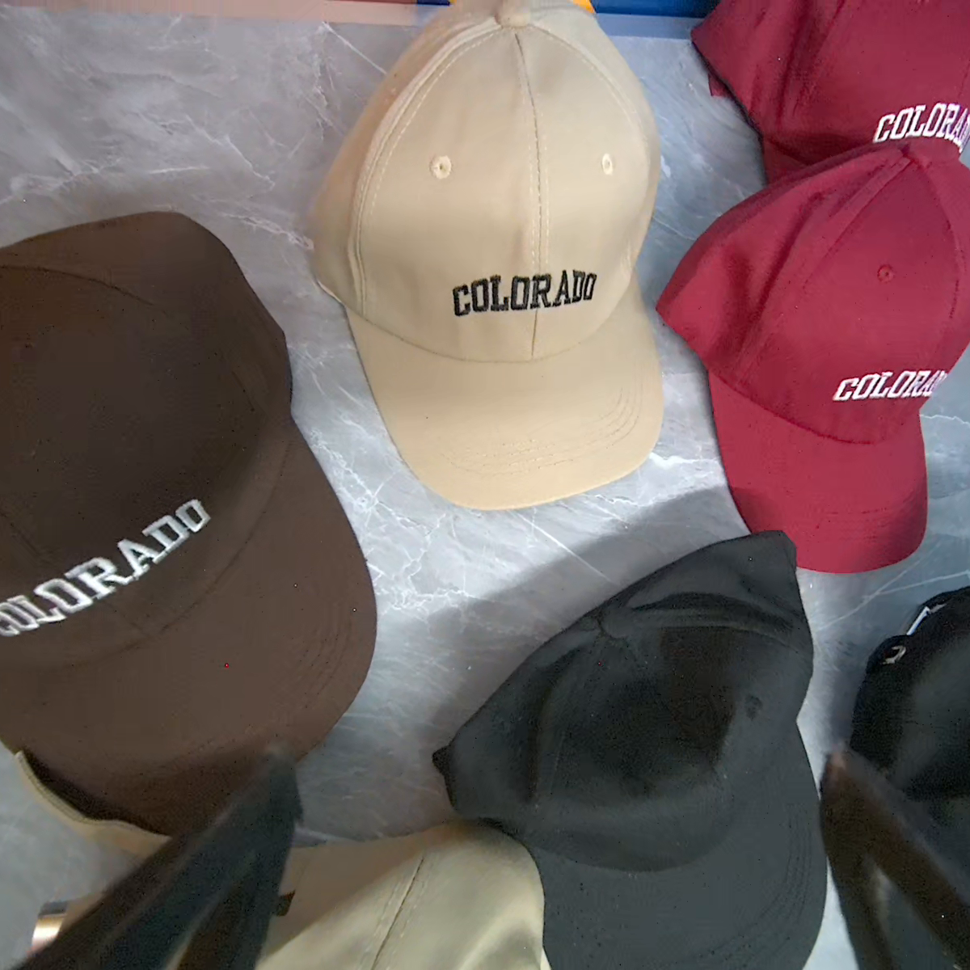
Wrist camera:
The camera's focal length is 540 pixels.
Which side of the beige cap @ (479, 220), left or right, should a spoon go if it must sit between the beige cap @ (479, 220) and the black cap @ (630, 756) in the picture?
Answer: right
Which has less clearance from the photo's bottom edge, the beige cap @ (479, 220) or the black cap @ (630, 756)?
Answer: the black cap
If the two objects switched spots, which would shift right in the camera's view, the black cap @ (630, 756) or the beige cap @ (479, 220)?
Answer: the beige cap
